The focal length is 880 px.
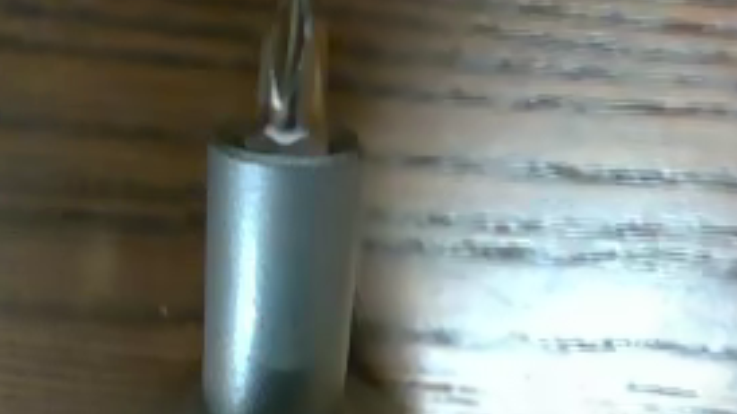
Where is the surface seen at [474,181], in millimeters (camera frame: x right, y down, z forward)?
(9, -2, 81)

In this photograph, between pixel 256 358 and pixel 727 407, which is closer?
pixel 256 358

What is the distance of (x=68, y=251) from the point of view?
0.080 meters

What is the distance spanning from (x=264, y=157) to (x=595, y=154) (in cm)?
3.1

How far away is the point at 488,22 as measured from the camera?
2.93 inches

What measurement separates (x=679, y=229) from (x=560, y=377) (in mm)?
19

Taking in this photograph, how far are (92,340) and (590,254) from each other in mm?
49

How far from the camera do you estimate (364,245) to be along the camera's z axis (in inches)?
3.26

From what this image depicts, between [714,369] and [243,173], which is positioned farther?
[714,369]

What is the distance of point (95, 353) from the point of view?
3.38 inches

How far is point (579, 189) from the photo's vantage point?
8.2cm

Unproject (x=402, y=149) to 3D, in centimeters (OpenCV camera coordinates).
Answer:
(0.3, -0.5, 7.9)

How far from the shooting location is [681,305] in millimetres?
88

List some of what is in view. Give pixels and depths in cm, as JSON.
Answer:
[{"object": "yellow-banded screwdriver", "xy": [283, 307], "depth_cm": 7.0}]

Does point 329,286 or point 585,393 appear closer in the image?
point 329,286

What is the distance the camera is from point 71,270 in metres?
0.081

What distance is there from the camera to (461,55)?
0.247 ft

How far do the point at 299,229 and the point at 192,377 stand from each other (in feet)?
0.090
